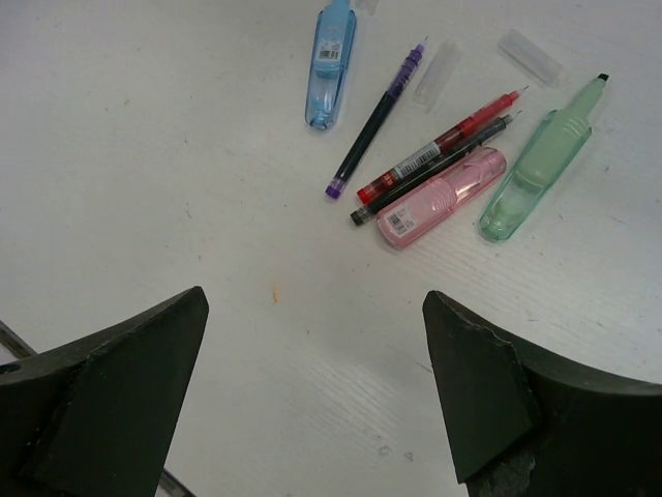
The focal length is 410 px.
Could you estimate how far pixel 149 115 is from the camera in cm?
31.4

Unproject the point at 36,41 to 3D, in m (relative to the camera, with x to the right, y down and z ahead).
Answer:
(-0.258, -0.186, 0.351)

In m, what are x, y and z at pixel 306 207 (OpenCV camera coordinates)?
(-0.017, -0.032, 0.275)

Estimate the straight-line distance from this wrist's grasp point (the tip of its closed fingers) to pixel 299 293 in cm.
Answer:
12.1

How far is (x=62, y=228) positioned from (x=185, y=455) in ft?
0.658

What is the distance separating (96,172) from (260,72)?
5.99 inches

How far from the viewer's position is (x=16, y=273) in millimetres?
325

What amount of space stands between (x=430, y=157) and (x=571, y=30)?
0.117 metres

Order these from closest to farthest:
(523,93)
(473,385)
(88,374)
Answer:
(88,374) < (473,385) < (523,93)

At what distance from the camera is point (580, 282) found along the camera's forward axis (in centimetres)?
23.1

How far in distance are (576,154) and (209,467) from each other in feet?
1.002

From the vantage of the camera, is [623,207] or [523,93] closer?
[623,207]

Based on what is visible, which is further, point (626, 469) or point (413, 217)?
point (413, 217)

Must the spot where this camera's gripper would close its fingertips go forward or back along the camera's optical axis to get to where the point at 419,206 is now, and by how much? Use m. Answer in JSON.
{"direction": "forward", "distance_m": 0.096}

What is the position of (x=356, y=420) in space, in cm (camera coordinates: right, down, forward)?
(1.6, 10.3, 25.0)

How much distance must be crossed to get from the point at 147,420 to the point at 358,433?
0.172 m

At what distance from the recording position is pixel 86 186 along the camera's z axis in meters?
0.320

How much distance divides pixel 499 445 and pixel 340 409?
0.178 metres

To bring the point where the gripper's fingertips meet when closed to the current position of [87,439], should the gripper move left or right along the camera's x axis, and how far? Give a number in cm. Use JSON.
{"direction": "left", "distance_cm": 4.2}

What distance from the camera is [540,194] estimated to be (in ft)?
0.762

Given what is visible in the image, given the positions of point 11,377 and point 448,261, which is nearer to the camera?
point 11,377

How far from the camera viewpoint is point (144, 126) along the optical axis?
314 millimetres

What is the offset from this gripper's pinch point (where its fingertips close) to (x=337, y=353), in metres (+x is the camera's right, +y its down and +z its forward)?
(0.010, 0.046, 0.109)

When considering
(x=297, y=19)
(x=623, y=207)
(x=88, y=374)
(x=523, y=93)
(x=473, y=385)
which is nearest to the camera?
(x=88, y=374)

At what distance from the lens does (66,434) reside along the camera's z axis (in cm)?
7.3

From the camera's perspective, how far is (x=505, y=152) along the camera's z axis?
24.8 cm

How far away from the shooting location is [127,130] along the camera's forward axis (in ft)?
1.040
